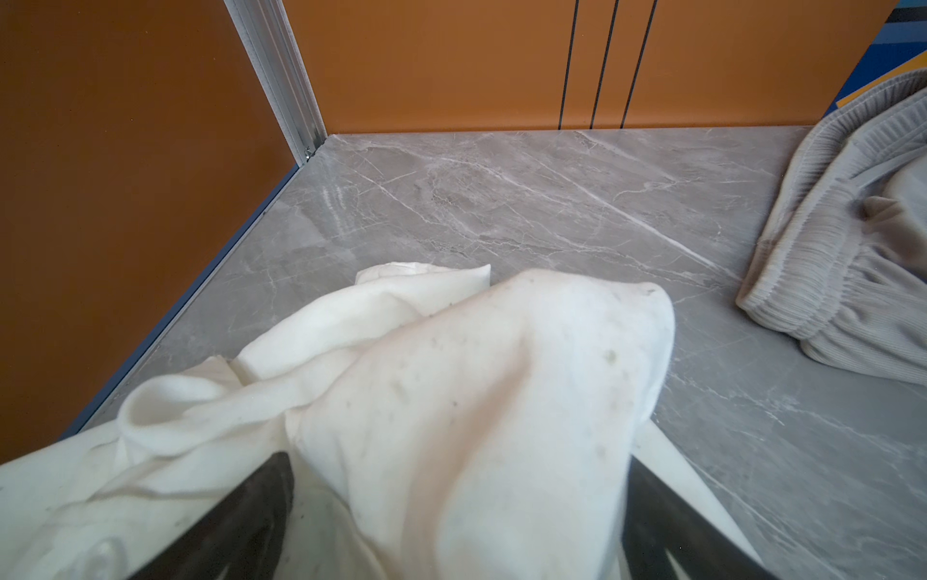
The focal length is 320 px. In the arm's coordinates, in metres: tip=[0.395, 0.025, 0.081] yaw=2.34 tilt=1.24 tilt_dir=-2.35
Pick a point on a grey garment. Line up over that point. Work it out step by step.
Grey garment: pixel (835, 286)
Where the gripper would land: (462, 524)
Error right in the picture ≈ 0.202 m
Error up in the picture ≈ 0.087 m
Picture right, in the arm's axes = (cos(yaw), sin(yaw)) = (cos(2.34), sin(2.34)) = (-0.696, 0.718)
Picture up, in the arm's axes = (-sin(yaw), cos(yaw)) = (-0.718, -0.696)
Move = error right × picture right + error up × picture up = 0.202 × (-0.696, 0.718) + 0.087 × (-0.718, -0.696) = (-0.203, 0.084) m
Goal = tip + move = (0.395, 0.025) + (-0.203, 0.084) = (0.192, 0.109) m
Distance to move = √((-0.203)² + 0.084²) = 0.220 m
Lined up before the move (within 0.02 m)? 0.220 ≥ 0.02, so no
